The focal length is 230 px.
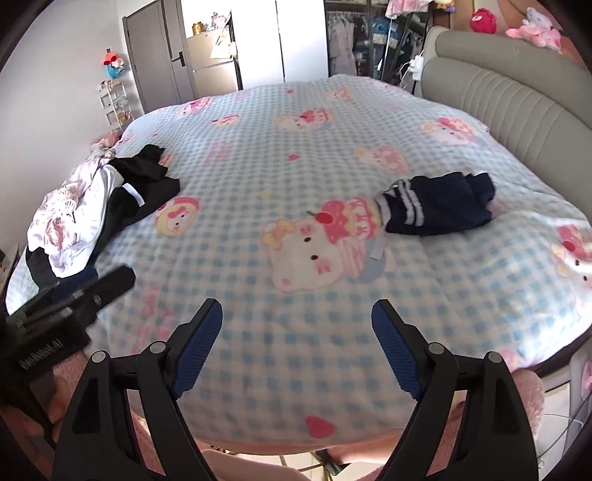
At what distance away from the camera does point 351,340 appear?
0.239m

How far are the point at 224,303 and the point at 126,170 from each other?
1.604 ft

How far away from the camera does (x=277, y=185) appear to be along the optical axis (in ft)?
1.571

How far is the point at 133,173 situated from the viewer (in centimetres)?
48.4

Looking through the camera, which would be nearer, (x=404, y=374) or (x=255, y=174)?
(x=404, y=374)

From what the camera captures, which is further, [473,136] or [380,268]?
[473,136]

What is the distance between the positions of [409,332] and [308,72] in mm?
2148

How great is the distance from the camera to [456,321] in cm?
21.7

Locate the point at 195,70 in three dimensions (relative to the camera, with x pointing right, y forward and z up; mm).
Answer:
(-976, 1618, 1687)

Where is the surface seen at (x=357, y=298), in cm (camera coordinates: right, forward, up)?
(8.0, 27.4, -7.3)

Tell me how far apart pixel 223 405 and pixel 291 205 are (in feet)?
1.149

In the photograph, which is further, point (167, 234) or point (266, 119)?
point (266, 119)

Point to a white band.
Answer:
(134, 194)

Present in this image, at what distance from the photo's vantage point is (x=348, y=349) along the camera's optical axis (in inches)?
9.16

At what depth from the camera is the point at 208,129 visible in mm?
779

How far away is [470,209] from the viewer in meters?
0.323

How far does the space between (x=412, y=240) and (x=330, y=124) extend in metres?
0.552

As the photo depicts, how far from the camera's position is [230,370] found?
231mm
